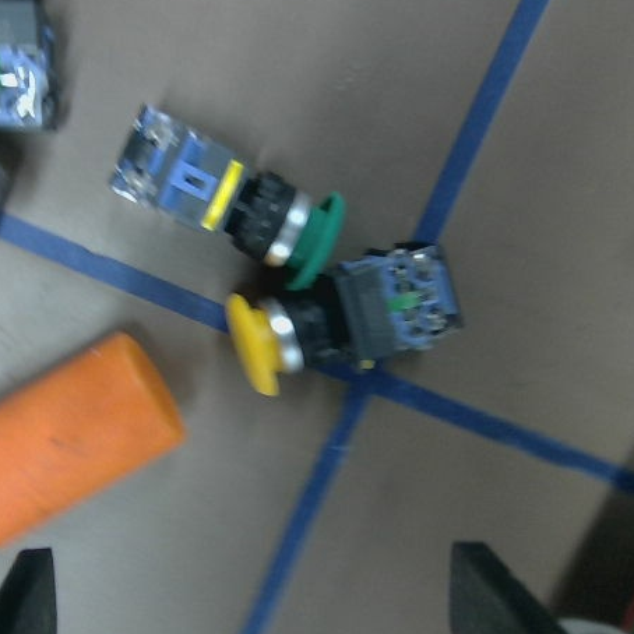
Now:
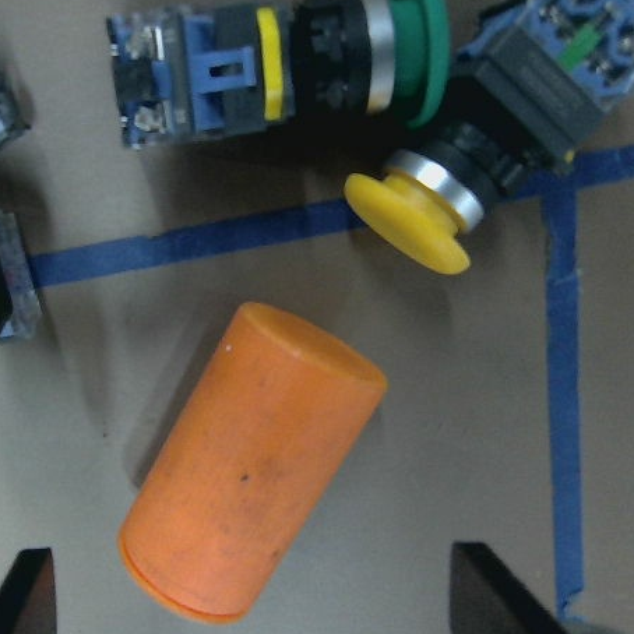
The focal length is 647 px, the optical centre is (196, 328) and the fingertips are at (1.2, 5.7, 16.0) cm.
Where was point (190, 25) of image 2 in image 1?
[190, 143]
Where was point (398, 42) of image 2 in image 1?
[304, 232]
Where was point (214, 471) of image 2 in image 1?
[39, 427]
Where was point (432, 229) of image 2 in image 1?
[263, 357]
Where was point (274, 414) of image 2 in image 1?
[100, 411]
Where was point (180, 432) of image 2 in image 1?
[31, 392]
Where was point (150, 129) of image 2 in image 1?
[130, 185]
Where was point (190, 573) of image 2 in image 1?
out of view
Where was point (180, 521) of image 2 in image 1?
out of view
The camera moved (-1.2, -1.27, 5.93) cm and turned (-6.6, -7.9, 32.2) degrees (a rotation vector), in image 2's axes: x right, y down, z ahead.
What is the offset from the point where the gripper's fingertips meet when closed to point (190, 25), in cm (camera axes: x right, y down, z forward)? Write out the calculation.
Same point in image 1: (190, 143)
Lens distortion: small
With the camera's turn undone = (190, 143) rotated by (6.6, 7.9, -32.2) degrees = (154, 72)
Shift in y = 72 - 25 = 47 px
Pixels from centre = 72 - 328 = -256 px
Depth = (focal length · move down - pixels from centre · move ahead) / shift = (647 · (-1.27) - (-256) · 5.93) / 47 = (-821.69 - (-1518.08)) / 47 = 696.39 / 47 = 14.8 cm
Right of the camera = (x - centre x) · depth / focal length = (190 - 196) · 14.8 / 647 = -0.1 cm
Down from the camera = (y - centre y) · depth / focal length = (25 - 328) · 14.8 / 647 = -6.9 cm
Offset = (right, down, depth) - fingertips = (-0.1, -6.9, 14.8) - (1.2, 5.7, 16.0) = (-1.3, -12.6, -1.2) cm
Between the fingers? no
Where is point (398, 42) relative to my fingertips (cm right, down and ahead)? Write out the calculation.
Same point in image 1: (304, 232)
Lens distortion: small
With the camera's turn undone = (304, 232) rotated by (6.6, 7.9, -32.2) degrees = (304, 83)
Shift in x = 304 - 398 = -94 px
Pixels from centre = 304 - 196 = 108 px
Depth = (focal length · move right - pixels from centre · move ahead) / shift = (647 · (-1.2) - 108 · 5.93) / (-94) = (-776.4 - 640.44) / (-94) = -1416.84 / (-94) = 15.1 cm
Right of the camera = (x - centre x) · depth / focal length = (398 - 196) · 15.1 / 647 = 4.7 cm
Down from the camera = (y - centre y) · depth / focal length = (42 - 328) · 15.1 / 647 = -6.7 cm
Offset = (right, down, depth) - fingertips = (4.7, -6.7, 15.1) - (1.2, 5.7, 16.0) = (3.5, -12.4, -0.9) cm
Between the fingers? no
